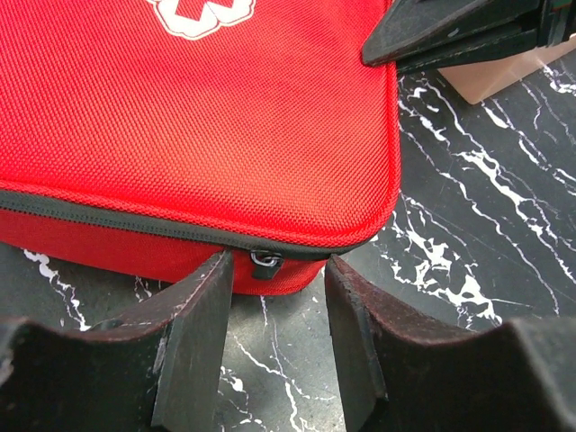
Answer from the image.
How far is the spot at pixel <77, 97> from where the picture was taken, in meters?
0.139
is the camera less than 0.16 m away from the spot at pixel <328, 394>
No
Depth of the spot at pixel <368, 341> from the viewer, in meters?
0.076
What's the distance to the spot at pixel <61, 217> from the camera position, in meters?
0.131
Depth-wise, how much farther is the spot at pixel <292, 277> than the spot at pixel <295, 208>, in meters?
0.036
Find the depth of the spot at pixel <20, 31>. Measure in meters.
0.147
